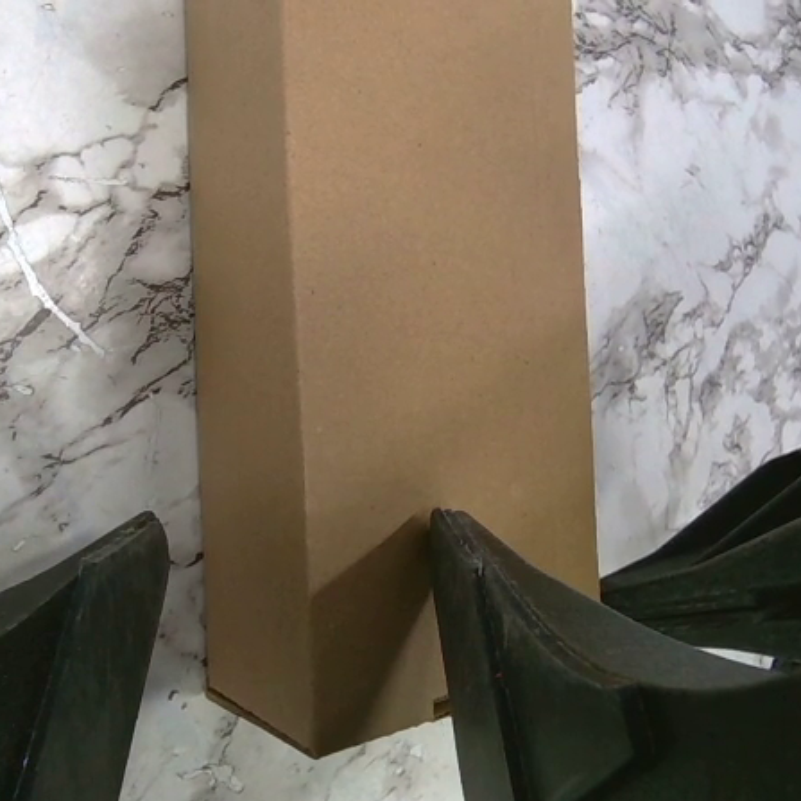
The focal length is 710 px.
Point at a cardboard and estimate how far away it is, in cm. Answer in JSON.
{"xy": [389, 258], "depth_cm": 14.7}
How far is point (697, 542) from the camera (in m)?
0.204
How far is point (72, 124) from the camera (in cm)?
16.0
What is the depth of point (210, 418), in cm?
16.8
